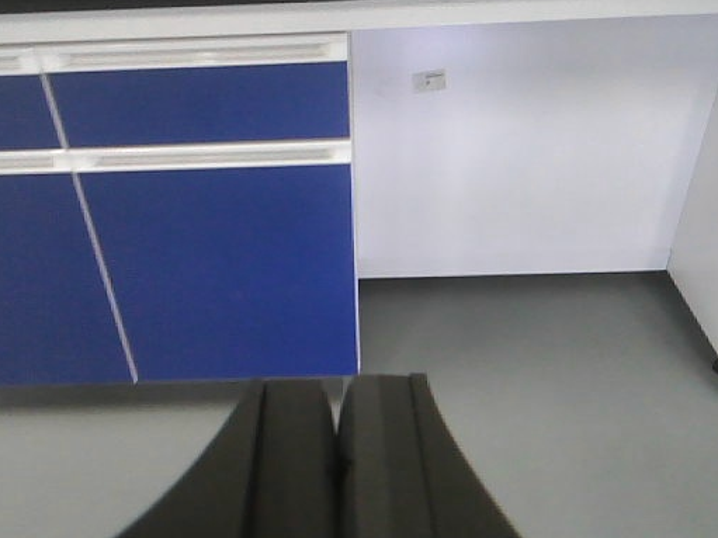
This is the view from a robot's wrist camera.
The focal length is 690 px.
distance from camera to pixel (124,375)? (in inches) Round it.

47 in

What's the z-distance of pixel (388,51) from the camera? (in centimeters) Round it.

121 cm

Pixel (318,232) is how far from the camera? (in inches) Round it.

40 in

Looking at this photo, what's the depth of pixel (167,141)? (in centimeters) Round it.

93 cm

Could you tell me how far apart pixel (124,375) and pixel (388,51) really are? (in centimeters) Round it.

73 cm

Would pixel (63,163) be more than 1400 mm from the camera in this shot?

No

